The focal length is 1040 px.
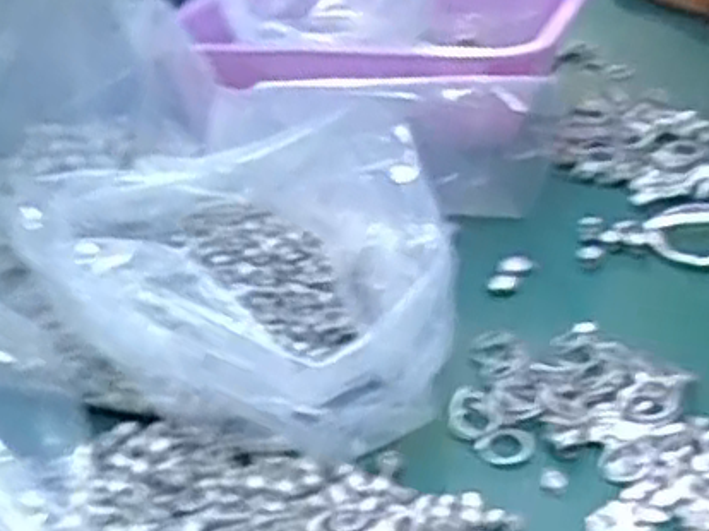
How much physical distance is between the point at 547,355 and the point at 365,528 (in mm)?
145

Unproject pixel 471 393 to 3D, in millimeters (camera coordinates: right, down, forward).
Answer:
(52, 56, 465)

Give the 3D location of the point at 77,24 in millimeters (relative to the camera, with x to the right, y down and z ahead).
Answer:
(-157, -137, 585)

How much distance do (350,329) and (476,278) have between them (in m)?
0.099

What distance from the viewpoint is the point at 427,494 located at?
1.383ft

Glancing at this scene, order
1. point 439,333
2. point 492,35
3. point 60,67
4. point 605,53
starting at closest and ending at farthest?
point 439,333, point 60,67, point 605,53, point 492,35

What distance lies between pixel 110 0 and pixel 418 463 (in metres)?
0.301

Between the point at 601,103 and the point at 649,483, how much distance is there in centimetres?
35.1

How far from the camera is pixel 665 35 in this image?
805 millimetres

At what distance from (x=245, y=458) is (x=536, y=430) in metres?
0.124

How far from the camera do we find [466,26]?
0.865m

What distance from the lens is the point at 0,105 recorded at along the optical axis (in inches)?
25.29

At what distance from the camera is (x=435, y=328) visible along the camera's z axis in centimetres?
45.9

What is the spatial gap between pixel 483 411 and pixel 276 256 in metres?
0.124

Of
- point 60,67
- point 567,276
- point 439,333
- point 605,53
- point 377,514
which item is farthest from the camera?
point 605,53

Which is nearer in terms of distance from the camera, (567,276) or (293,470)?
(293,470)

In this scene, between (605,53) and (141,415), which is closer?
(141,415)

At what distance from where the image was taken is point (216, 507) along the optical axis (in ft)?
1.384

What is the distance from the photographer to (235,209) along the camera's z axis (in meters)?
0.531

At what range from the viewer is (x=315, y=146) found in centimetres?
54.0

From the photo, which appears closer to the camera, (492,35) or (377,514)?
(377,514)

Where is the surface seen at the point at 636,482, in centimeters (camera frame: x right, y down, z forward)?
(11.1, 8.5, 41.8)

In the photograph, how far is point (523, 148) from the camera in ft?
2.164
